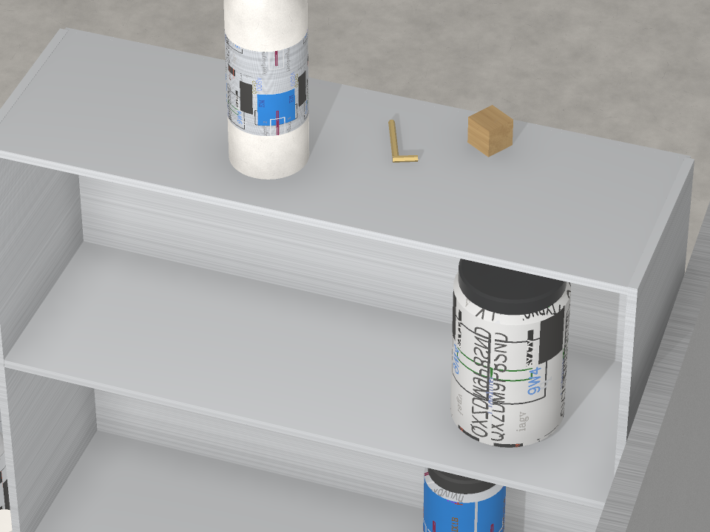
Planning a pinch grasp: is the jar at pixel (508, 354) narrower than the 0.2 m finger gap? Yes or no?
Yes
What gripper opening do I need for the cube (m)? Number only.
0.04
